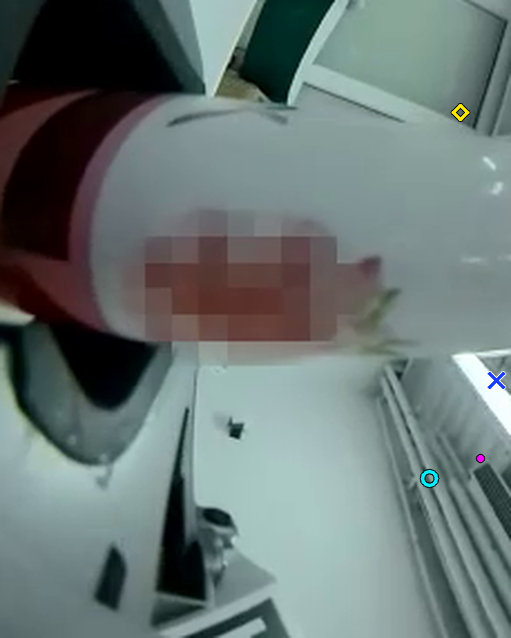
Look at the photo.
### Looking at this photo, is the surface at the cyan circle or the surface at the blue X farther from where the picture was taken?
the surface at the cyan circle

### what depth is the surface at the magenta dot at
roughly 2.54 meters

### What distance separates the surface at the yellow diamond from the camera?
roughly 2.86 meters

